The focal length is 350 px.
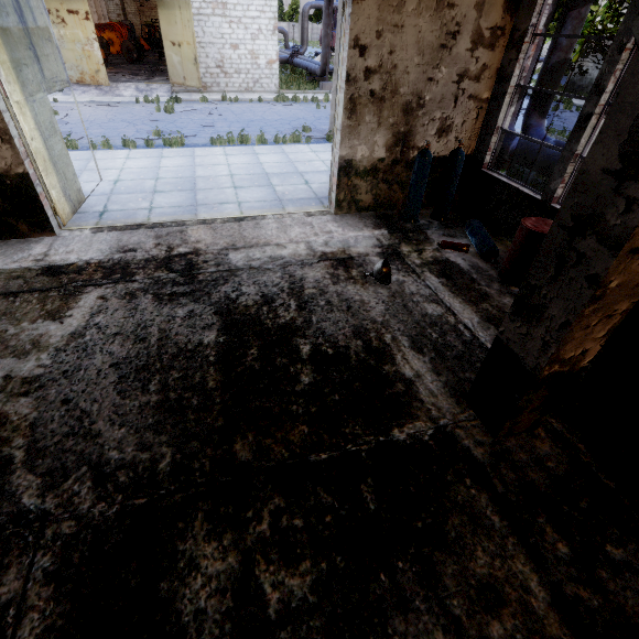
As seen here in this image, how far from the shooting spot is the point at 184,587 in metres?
2.71

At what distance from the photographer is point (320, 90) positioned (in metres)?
22.2

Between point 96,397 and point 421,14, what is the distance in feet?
25.3

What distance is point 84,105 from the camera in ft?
52.6

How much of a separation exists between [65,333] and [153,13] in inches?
3003

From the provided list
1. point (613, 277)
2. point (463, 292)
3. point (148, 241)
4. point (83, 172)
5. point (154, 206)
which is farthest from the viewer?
point (83, 172)

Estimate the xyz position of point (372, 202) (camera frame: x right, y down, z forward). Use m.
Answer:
(1.21, -2.71, 7.99)

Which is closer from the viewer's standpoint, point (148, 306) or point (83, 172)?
point (148, 306)

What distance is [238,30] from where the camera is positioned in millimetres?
19494

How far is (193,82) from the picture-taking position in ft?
62.8

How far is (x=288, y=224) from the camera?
24.4ft

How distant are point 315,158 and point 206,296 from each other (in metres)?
8.06

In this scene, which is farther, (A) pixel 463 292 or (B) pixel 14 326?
(A) pixel 463 292

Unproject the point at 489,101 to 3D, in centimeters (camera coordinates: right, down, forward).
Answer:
(352, -453, 723)

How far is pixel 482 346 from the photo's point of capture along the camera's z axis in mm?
4902

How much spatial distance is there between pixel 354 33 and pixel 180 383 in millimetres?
6273

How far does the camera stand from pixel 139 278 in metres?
5.66

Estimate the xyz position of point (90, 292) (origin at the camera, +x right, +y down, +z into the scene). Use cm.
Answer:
(-352, -43, 531)

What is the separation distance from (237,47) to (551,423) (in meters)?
24.6

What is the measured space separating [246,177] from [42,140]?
470cm

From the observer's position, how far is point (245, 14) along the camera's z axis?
62.8ft

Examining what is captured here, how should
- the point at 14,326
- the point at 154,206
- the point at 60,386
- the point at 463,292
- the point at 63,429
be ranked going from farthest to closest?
the point at 154,206
the point at 463,292
the point at 14,326
the point at 60,386
the point at 63,429
